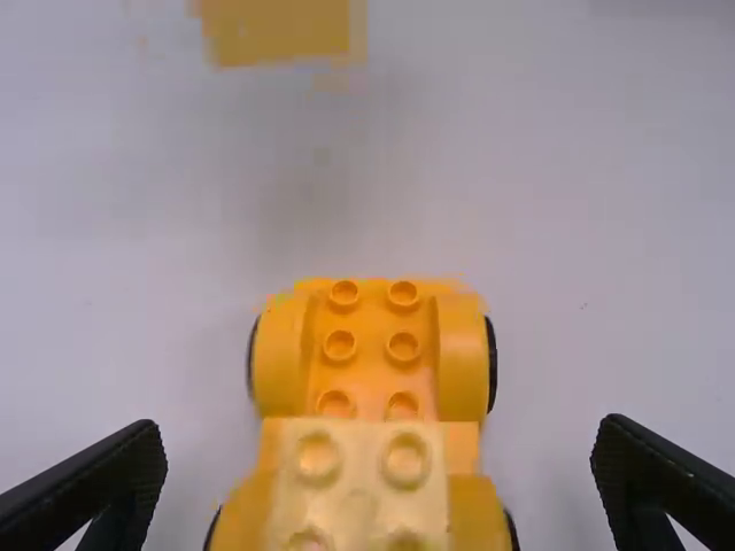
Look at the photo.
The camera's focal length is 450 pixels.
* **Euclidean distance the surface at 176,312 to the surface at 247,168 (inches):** 2.9
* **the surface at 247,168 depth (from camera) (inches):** 7.6
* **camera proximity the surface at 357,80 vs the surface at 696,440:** surface at 696,440
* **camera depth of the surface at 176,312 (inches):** 5.9
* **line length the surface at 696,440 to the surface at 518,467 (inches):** 2.0
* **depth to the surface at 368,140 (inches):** 7.9
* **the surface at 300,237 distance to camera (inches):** 6.6
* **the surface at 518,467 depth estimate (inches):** 4.6
